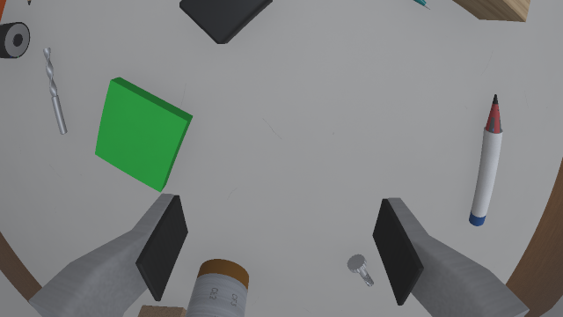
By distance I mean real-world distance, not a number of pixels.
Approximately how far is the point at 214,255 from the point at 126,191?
0.269ft

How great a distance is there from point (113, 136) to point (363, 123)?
0.481ft

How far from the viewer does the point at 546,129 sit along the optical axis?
0.13 metres

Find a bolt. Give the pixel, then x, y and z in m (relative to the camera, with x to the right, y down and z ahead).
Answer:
[359, 266], at (0.057, 0.078, 0.171)

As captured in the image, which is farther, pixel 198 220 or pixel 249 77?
pixel 198 220

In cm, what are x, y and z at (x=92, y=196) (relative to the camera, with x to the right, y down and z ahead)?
(-14.9, 3.0, 16.4)

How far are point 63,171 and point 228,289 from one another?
16.0 centimetres

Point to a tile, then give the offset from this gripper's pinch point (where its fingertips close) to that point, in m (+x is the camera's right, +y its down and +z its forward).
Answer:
[141,133], offset (-0.079, -0.032, 0.055)

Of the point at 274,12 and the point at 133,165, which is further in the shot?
the point at 133,165

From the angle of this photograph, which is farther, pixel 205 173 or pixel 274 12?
pixel 205 173

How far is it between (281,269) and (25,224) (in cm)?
30.6

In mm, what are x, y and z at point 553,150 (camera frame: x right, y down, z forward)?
(246, -8, 139)

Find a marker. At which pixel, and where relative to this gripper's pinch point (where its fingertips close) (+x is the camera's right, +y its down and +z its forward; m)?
(487, 165), offset (0.139, -0.013, 0.058)

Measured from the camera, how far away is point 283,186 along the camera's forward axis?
0.509ft

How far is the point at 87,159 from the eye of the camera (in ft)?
0.49

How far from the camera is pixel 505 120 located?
13.1cm

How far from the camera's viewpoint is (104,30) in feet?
0.37

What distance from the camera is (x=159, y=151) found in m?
0.14

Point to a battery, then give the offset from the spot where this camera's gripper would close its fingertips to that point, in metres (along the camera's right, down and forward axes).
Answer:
(18,42), offset (-0.180, -0.097, 0.020)

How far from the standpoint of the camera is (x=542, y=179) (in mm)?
153

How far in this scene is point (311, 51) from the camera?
120mm
